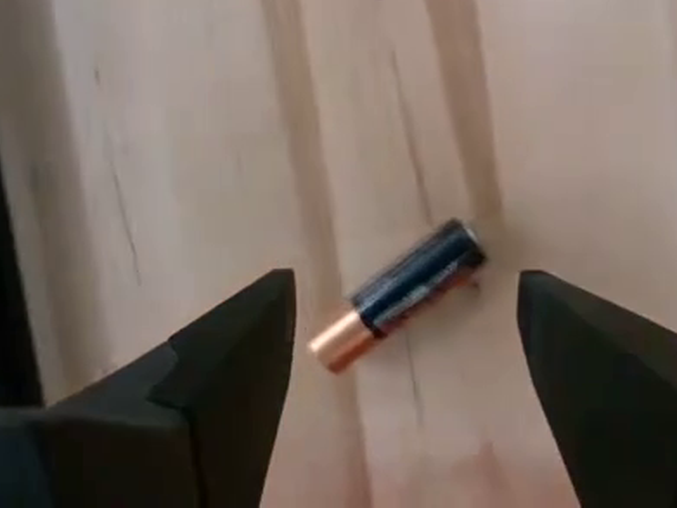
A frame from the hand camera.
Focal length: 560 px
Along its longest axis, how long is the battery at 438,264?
Roughly 5.2 cm
